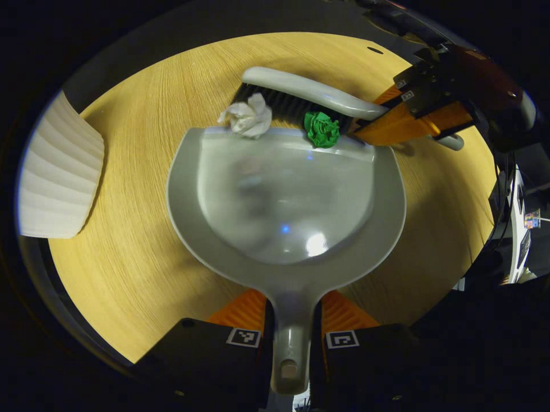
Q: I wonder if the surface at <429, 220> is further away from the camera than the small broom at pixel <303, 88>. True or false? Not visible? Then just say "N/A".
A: true
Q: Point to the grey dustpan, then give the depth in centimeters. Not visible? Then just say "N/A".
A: <292, 194>, 16.4 centimetres
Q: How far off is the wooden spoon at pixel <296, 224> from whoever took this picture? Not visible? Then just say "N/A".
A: N/A
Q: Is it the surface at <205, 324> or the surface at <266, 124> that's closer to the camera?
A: the surface at <205, 324>
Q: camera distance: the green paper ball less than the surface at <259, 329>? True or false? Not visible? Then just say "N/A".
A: false
